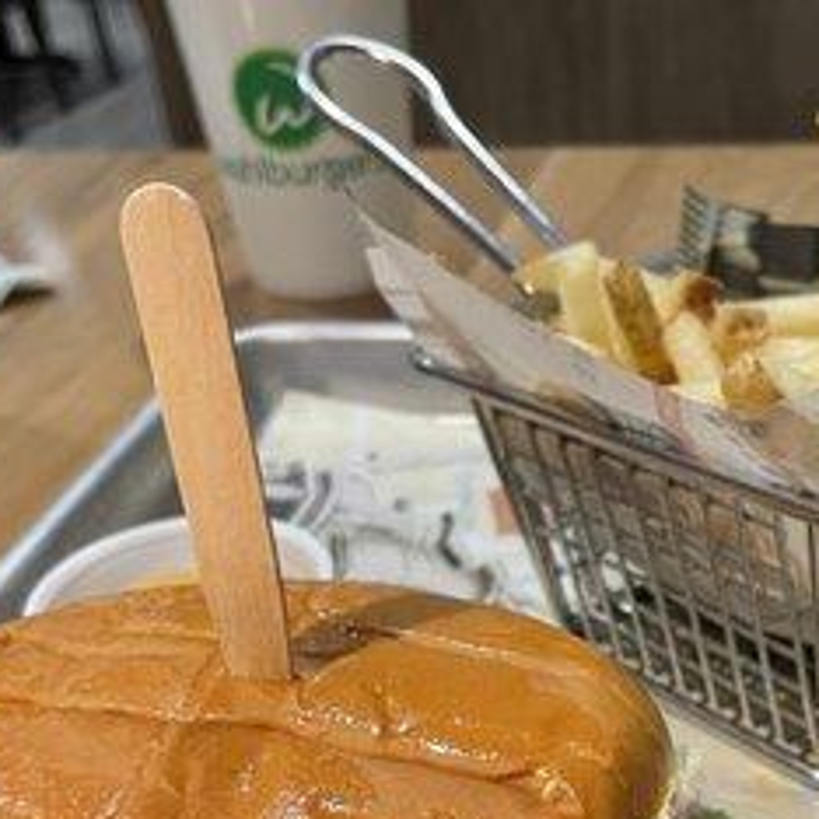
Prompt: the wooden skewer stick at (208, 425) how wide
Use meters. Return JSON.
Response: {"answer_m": 0.011}

